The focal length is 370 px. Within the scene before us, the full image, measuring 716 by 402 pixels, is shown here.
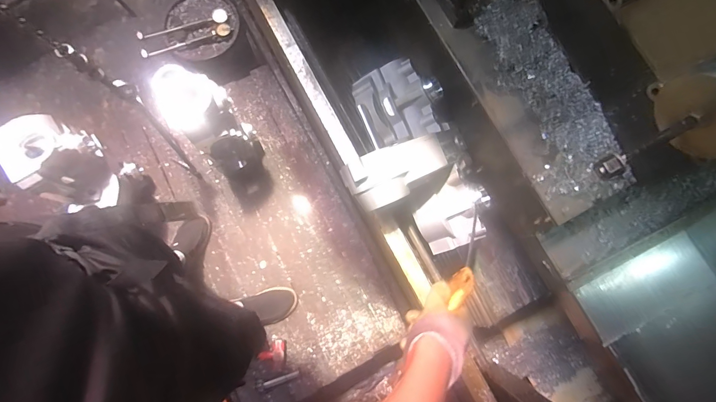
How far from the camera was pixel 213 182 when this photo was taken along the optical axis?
1395 mm

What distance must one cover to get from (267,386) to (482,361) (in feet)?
2.554

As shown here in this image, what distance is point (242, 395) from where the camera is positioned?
126.7cm

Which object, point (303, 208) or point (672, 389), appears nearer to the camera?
point (672, 389)

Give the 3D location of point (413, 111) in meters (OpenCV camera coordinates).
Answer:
(0.127, -0.205, 0.861)

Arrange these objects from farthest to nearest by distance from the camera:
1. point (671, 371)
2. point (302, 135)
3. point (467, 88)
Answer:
point (302, 135)
point (671, 371)
point (467, 88)

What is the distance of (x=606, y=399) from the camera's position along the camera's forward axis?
1.206m

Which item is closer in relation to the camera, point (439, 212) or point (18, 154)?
point (439, 212)

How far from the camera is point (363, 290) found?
1.353m

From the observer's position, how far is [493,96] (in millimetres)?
805

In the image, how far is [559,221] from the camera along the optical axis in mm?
744

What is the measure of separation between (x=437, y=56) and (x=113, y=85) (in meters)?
0.828

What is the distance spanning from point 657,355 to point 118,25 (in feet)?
7.882

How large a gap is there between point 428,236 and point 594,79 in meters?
0.471

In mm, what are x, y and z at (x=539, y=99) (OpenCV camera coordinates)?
(382, -213, 784)

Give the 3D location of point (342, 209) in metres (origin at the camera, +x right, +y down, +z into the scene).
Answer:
(-0.057, 0.032, 1.381)

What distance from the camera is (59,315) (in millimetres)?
292

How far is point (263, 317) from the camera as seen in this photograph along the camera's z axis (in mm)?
1262

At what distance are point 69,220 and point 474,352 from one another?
2.667 feet

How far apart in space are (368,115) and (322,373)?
0.918 metres

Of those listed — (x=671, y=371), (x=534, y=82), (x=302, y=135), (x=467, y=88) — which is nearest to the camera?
(x=534, y=82)

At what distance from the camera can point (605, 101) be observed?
0.749 meters

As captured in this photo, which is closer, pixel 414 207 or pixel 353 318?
pixel 414 207
